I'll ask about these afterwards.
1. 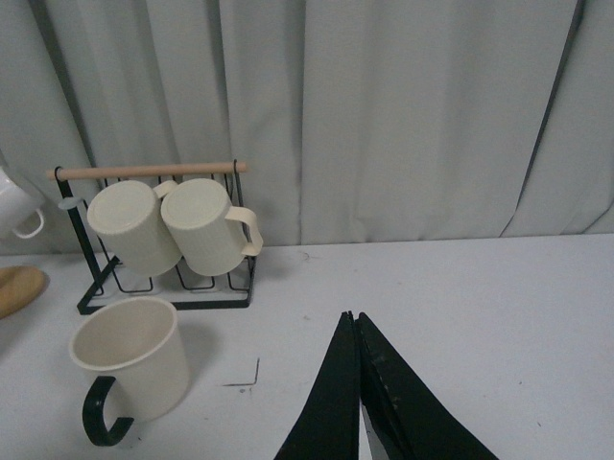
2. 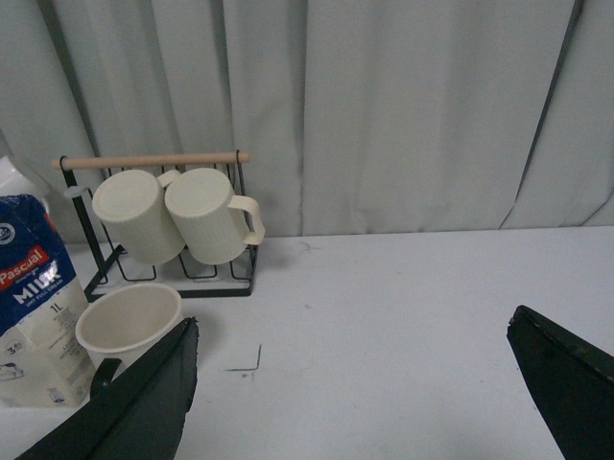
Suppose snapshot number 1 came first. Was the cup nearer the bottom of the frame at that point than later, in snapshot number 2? yes
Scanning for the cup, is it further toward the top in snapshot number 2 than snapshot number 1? yes
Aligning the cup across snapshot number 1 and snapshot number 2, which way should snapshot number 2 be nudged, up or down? down
